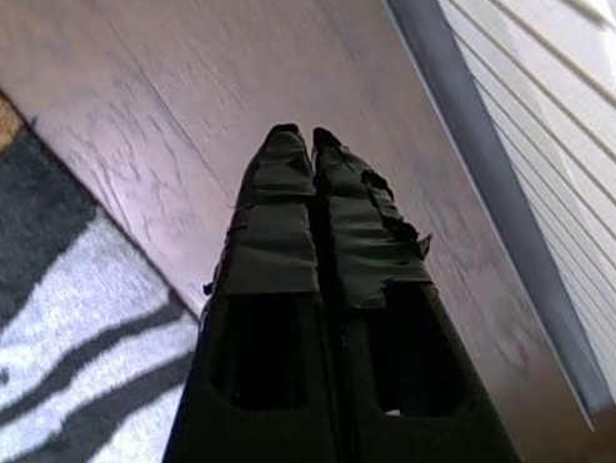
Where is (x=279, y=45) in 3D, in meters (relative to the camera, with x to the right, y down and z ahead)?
(-0.022, -0.135, 0.579)

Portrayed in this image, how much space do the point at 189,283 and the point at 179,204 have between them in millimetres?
74

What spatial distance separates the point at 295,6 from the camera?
0.571 m

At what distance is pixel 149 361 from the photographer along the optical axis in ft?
2.262

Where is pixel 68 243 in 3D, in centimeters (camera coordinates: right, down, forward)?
(-18.8, 0.9, 61.3)

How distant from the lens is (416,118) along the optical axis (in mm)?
642

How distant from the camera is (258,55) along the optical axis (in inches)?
22.67

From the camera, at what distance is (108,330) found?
0.664 metres

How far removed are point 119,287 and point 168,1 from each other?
235 mm

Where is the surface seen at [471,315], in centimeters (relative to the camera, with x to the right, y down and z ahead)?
(14.9, 7.7, 76.6)

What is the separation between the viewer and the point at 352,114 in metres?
0.628

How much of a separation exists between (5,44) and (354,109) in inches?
10.32

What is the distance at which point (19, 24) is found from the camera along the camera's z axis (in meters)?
0.521

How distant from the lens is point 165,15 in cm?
54.2

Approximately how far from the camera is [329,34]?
0.590 meters
